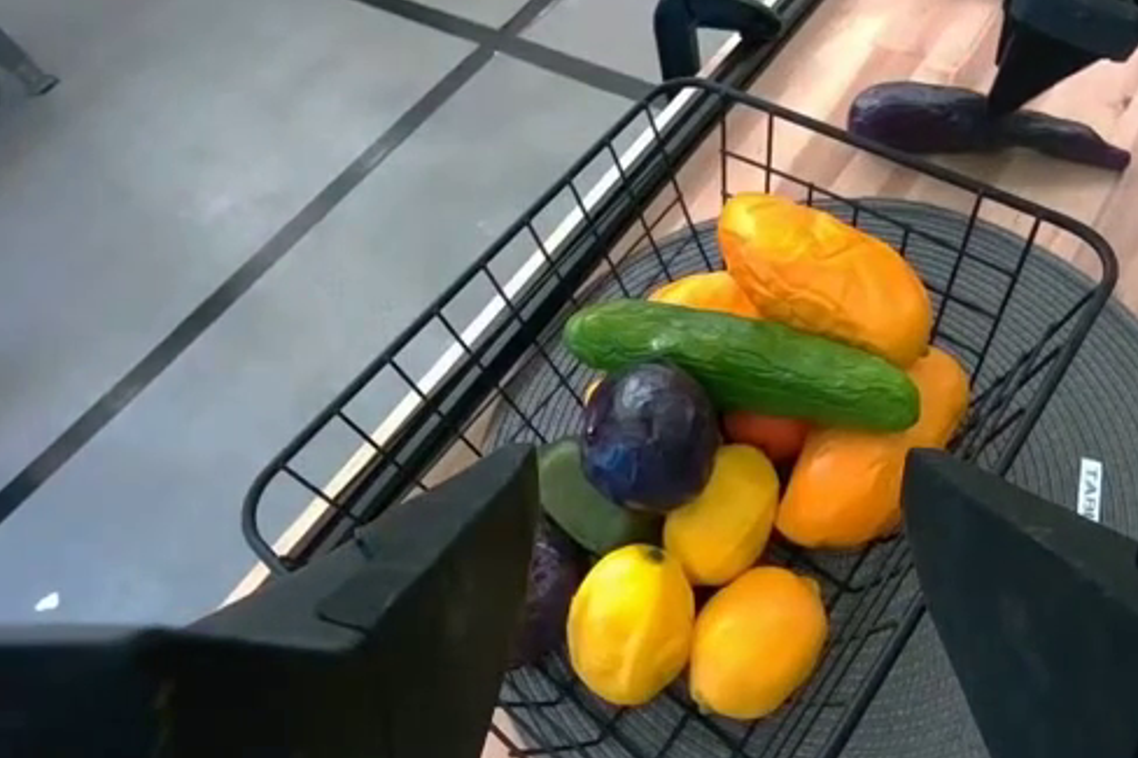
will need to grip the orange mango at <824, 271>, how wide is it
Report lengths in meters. 0.05 m
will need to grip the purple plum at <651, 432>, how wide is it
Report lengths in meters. 0.06 m
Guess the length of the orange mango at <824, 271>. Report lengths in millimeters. 98 mm
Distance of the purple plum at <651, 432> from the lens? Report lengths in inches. 12 in
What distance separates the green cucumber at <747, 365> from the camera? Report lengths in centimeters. 33 cm
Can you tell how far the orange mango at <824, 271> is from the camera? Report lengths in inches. 13 in
